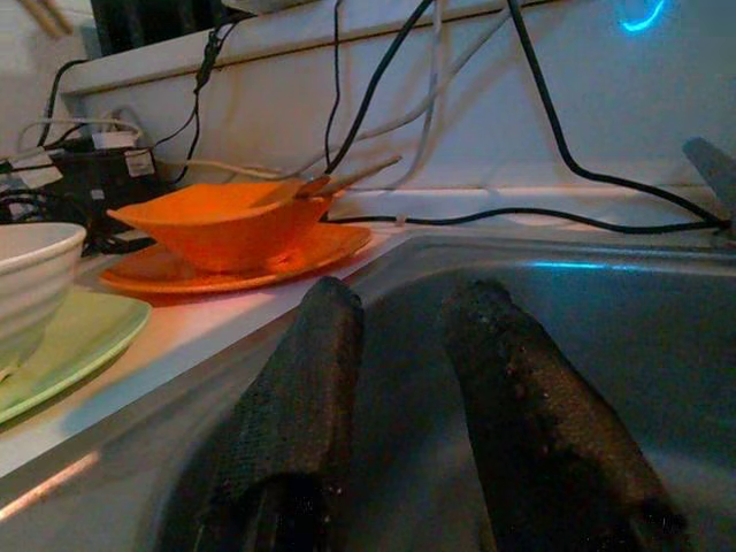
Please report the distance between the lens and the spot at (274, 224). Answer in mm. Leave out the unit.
345

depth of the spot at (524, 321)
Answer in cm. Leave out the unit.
7.9

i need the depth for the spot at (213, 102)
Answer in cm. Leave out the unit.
60.0

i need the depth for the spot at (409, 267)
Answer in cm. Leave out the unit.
37.5

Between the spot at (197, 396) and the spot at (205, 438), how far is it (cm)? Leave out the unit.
2.6

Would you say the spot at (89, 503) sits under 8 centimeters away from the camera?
no

